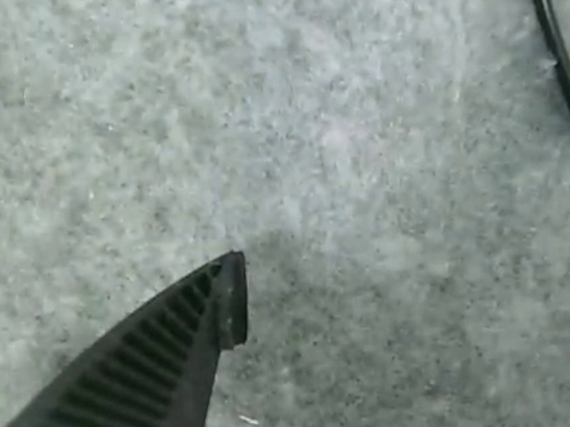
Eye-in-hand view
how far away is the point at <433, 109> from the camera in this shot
13.4cm.

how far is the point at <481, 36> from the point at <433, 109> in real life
2.0cm.

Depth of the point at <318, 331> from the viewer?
13.4cm.

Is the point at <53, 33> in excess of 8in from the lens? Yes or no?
No.

